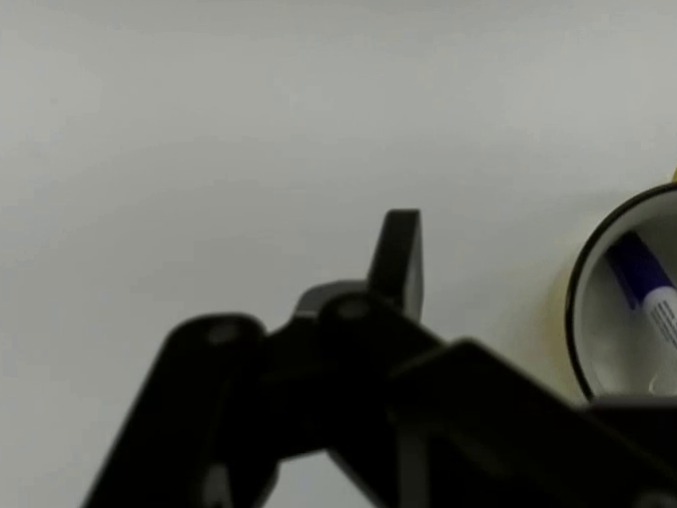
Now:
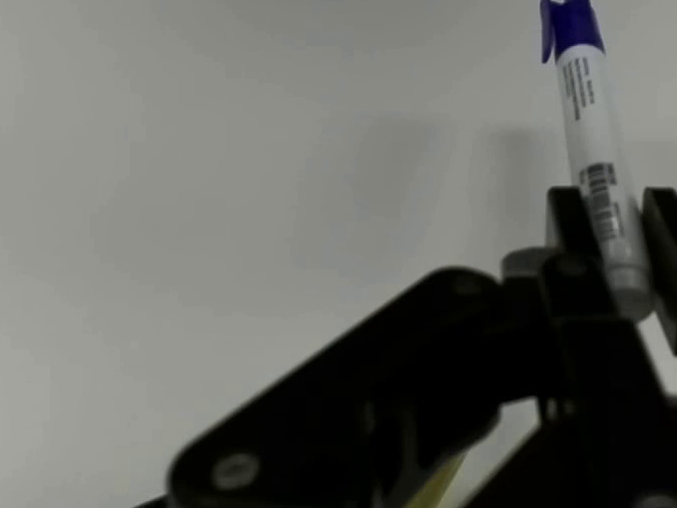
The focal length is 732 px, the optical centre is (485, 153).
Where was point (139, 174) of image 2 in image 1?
[399, 9]
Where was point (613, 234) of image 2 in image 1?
moved
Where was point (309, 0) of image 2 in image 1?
out of view
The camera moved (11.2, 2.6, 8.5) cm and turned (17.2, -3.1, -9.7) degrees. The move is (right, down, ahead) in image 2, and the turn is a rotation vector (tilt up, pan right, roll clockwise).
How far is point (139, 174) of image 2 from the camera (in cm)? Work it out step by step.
Same point in image 1: (399, 9)
Lens distortion: small
Without the rotation = (399, 9) rotated by (-17.2, 3.1, 9.7) degrees = (447, 221)
Disparity in x = 447 - 139 = 308 px
Pixels from centre = 447 - 485 = -38 px
Depth = (focal length · move right - pixels from centre · move ahead) / disparity = (732 · 11.2 - (-38) · 8.5) / 308 = (8198.4 - (-323)) / 308 = 8521.4 / 308 = 27.7 cm
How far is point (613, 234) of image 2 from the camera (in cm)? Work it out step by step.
Same point in image 1: it moved, so can't triangulate
Estimated depth ≈ 15.7 cm
